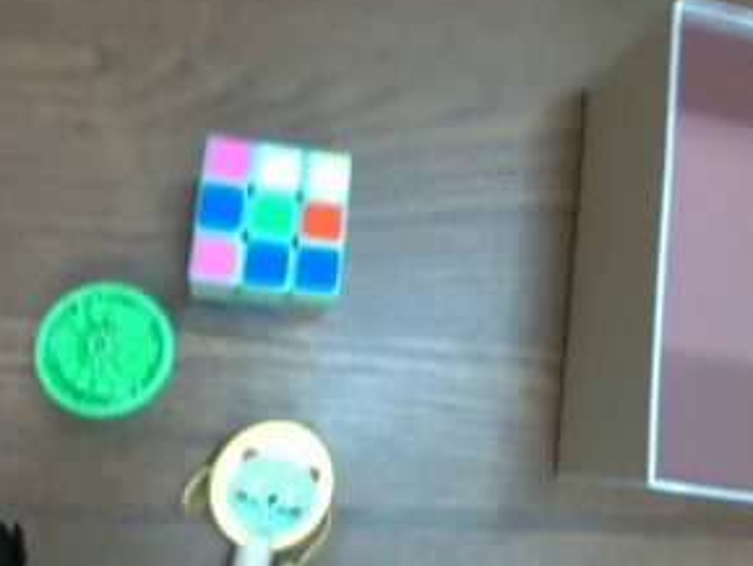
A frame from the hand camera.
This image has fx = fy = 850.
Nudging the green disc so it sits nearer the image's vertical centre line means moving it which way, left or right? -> Right
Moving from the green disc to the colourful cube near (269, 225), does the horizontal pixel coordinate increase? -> Yes
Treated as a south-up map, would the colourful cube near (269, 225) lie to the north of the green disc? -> No
